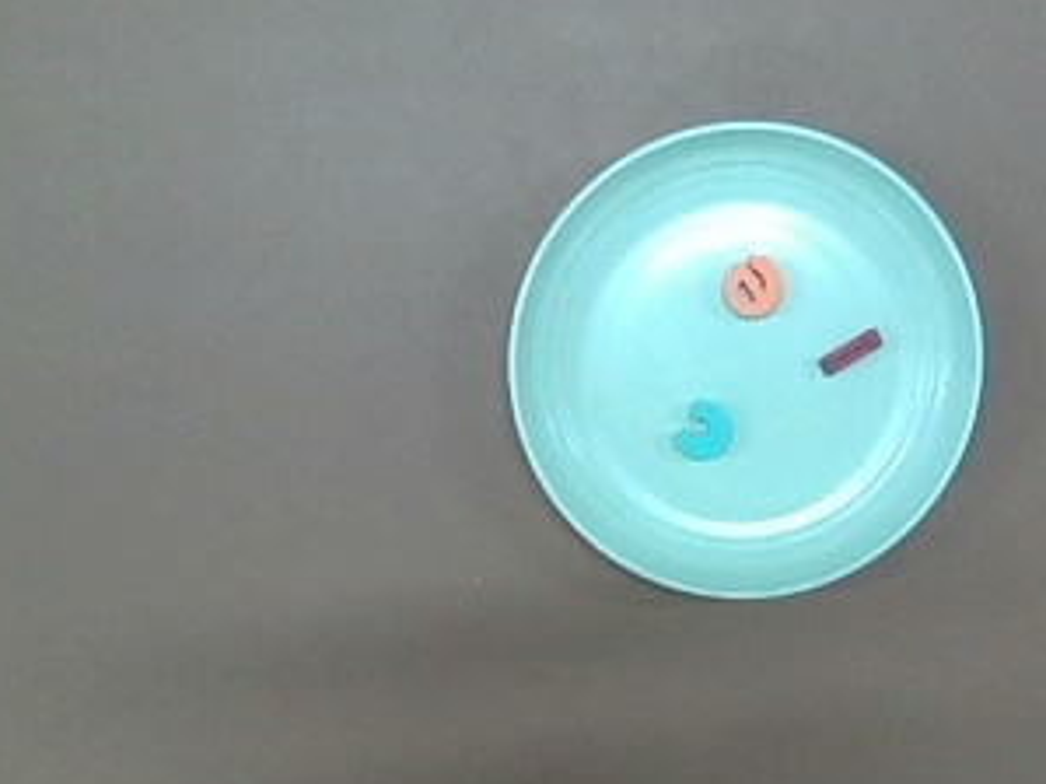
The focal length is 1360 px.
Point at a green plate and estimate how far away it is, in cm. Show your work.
Location: (750, 358)
Opposite edges: (746, 124), (746, 600)
Apparent span = 600 - 124 = 476 px
Real span ≈ 19.9 cm
Depth = focal length * real span / apparent span = 1360 * 19.9 / 476 = 56.9 cm
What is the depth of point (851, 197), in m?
0.567
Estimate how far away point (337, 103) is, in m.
0.565
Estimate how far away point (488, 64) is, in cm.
56.5
